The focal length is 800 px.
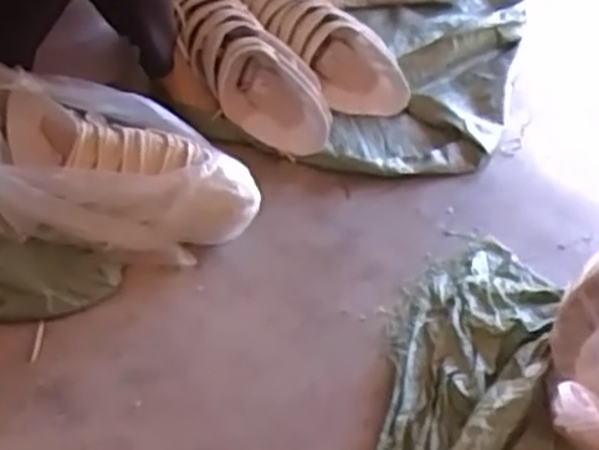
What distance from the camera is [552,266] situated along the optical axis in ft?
4.292

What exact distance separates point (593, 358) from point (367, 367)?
0.295m

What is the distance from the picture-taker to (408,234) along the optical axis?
4.317ft

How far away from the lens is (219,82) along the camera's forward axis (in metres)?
1.401

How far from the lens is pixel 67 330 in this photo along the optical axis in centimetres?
109.8

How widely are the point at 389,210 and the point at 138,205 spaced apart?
0.424m

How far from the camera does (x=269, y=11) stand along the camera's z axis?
1485mm

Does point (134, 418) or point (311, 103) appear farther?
point (311, 103)

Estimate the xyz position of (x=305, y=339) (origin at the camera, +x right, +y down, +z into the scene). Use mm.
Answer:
(8, 163, 1163)

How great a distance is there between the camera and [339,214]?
133.7 centimetres

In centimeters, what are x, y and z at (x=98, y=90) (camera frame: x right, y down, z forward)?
(-30.6, -20.6, 121.1)

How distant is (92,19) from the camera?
1.331m

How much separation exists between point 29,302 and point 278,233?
15.60 inches

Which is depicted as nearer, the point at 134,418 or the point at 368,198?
the point at 134,418

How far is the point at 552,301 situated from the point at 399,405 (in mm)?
298

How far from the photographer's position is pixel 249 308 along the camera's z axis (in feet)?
3.914

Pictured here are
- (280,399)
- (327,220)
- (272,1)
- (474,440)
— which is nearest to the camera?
(474,440)

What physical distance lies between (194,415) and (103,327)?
17.6 centimetres

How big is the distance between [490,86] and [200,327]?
762 millimetres

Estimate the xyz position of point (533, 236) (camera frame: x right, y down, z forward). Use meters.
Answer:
(0.388, 0.019, 1.336)

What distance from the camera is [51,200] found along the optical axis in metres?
1.135

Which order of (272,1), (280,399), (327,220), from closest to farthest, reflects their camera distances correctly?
(280,399), (327,220), (272,1)

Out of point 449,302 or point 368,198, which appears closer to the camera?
point 449,302
